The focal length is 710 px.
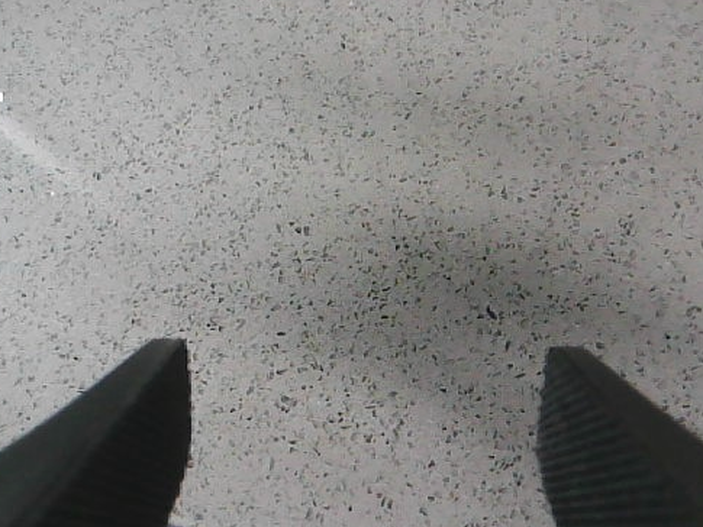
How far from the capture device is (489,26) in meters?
0.314

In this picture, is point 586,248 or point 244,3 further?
point 244,3

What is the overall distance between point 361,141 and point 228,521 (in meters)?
0.158

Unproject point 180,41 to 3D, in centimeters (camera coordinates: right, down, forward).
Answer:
(-8.2, -10.7, 34.1)

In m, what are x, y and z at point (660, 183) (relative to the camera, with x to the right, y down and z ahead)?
(0.121, -0.031, 0.276)

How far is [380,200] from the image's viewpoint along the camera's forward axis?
0.295 metres

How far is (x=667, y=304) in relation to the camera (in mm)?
259

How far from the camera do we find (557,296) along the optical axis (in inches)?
10.52

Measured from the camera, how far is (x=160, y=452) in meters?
0.101

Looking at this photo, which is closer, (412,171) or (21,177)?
(412,171)

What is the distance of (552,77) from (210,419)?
198 mm

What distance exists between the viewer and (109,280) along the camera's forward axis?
0.994ft

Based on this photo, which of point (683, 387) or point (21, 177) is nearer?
point (683, 387)

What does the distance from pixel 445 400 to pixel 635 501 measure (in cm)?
17.5

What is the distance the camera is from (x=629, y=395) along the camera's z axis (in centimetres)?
9.8

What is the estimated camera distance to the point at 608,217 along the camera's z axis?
10.82 inches

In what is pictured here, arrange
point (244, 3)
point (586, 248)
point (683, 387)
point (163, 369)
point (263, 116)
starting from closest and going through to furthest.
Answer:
1. point (163, 369)
2. point (683, 387)
3. point (586, 248)
4. point (263, 116)
5. point (244, 3)

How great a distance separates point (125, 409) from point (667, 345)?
0.712ft

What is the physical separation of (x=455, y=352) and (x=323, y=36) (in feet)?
0.526

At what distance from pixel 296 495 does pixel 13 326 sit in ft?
0.459

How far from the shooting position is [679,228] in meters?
0.268

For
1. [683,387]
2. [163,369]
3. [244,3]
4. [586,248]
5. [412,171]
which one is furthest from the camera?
[244,3]

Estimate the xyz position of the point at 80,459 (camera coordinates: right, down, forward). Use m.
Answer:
(-0.028, 0.020, 0.077)
